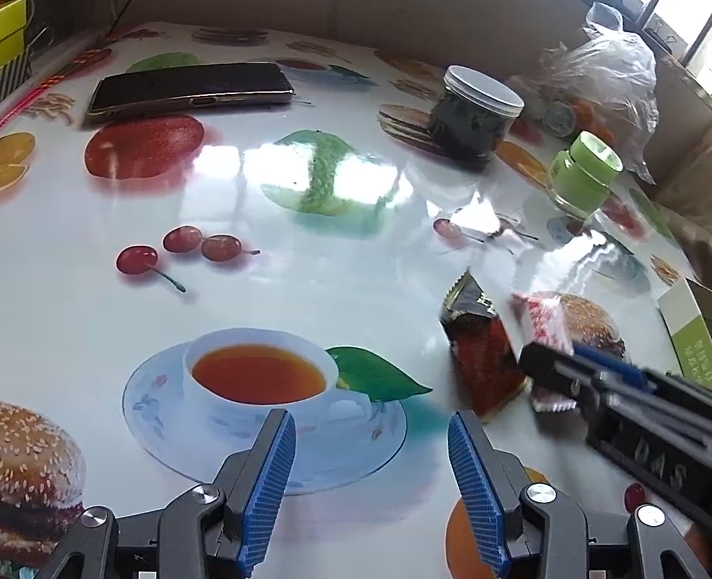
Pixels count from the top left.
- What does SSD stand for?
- Solid-state drive
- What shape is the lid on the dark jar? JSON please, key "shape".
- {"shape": "round"}
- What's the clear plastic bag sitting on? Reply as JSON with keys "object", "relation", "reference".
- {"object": "clear plastic bag", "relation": "on", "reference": "table"}
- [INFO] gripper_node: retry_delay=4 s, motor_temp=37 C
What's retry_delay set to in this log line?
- The retry_delay is set to 4 s.
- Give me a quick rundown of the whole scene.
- A glossy white table printed with food pictures like cherries, a burger and a cup of tea. On it are a phone, a dark jar, a small green jar, a clear plastic bag and a couple of small wrapped packets. Gripper fingers with blue pads show at the bottom, with another gripper part coming in from the right.
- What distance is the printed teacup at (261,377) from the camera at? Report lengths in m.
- 0.146m
